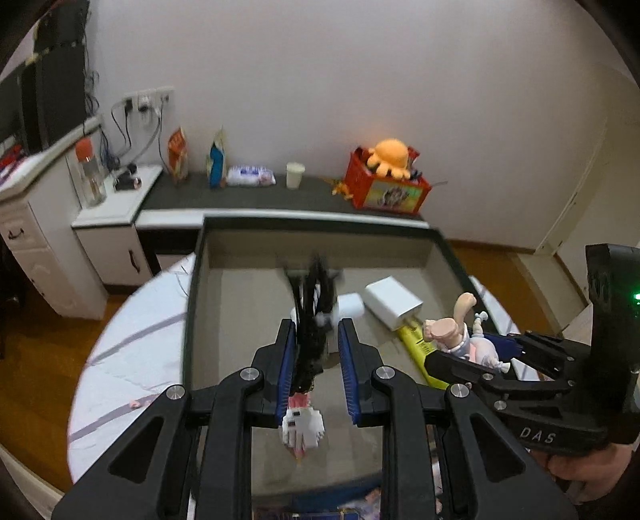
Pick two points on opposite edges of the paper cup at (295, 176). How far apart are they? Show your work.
True size ≈ 11.1 cm
Edge pixels: (295, 162), (295, 189)
Size in pixels = 189 − 162 = 27 px
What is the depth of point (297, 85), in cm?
77.0
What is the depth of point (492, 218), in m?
1.514
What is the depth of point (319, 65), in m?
0.714
